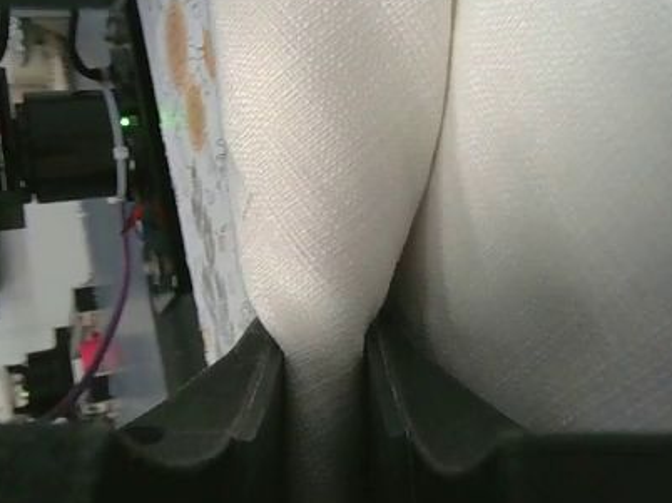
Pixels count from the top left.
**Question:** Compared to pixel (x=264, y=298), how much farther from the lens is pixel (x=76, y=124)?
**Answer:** 232 millimeters

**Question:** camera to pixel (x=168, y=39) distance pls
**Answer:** 302 millimeters

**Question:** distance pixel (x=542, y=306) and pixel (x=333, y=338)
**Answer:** 35 millimeters

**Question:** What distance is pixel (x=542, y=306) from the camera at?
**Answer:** 104 millimeters

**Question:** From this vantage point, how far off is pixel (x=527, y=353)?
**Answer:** 109 millimeters

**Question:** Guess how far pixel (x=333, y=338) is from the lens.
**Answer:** 112 millimeters

